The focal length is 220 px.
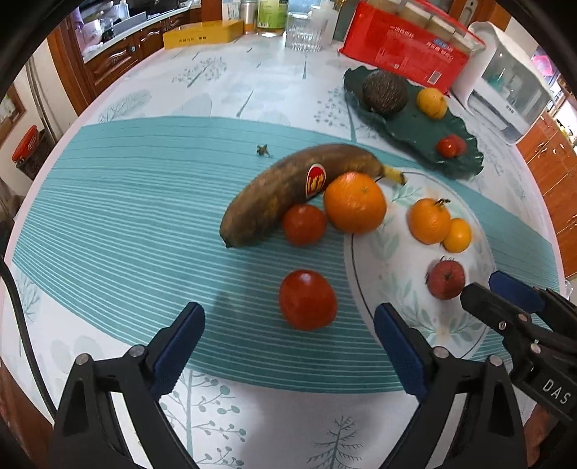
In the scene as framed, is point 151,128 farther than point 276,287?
Yes

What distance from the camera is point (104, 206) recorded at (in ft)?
0.50

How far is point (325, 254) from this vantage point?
0.520ft

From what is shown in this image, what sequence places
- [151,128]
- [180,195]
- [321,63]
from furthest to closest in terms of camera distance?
[321,63] → [151,128] → [180,195]

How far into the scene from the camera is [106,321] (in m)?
0.12

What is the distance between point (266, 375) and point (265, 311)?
42 mm

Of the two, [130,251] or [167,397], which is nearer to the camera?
[167,397]

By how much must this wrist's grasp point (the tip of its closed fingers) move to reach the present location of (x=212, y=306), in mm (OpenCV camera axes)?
(-48, 6, 5)

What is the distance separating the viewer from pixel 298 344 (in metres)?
0.13

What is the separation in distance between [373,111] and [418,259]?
181 mm

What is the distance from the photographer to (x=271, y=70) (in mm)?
265

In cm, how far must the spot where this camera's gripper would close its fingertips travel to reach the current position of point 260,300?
2.0

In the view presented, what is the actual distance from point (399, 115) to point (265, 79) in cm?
19.6

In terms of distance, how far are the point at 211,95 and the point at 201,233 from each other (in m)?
0.20

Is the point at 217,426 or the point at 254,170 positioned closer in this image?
the point at 217,426

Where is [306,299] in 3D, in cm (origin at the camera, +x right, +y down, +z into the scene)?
(1.1, 3.0, 11.8)

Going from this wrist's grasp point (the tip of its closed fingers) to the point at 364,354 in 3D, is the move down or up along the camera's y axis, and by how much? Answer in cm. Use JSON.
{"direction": "down", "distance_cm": 4.1}

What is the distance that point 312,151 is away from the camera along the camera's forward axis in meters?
0.15

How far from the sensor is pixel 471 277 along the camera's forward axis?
0.545 ft

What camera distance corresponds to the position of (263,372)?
12.3 centimetres

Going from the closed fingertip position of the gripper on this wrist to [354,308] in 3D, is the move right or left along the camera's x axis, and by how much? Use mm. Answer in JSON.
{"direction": "right", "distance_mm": 47}

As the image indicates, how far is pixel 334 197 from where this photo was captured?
0.474ft

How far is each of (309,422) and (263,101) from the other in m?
0.31

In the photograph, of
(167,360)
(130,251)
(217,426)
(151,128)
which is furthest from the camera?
(151,128)

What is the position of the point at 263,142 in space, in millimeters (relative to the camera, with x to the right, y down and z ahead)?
(-22, -97, 195)

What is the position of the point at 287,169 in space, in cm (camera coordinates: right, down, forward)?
(0.0, -5.0, 14.3)

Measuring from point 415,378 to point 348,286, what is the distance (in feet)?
0.30
